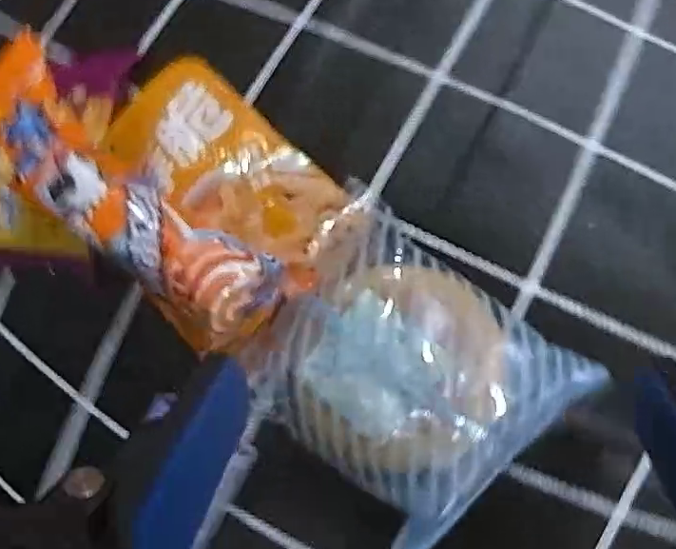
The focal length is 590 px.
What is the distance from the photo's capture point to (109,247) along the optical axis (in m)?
0.136

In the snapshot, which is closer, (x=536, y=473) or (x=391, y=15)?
(x=536, y=473)

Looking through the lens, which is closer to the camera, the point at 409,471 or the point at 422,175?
the point at 409,471

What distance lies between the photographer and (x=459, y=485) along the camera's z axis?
0.126 m

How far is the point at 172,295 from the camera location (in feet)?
0.471

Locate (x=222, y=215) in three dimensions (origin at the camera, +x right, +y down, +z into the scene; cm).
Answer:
(-3.4, -1.6, 16.6)

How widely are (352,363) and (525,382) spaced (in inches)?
1.61

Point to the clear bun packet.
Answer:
[418, 379]

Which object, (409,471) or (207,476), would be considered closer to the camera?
(207,476)

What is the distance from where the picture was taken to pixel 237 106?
0.173m

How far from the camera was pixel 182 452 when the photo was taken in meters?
0.090

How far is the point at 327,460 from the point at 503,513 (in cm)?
4.9

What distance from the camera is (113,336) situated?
17.1 centimetres

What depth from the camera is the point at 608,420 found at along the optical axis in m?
0.142

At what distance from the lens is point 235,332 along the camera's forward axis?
0.145m

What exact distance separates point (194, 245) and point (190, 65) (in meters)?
0.068

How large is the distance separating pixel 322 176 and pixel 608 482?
0.387ft

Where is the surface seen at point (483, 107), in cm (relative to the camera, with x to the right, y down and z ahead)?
(4.2, -4.9, 16.3)
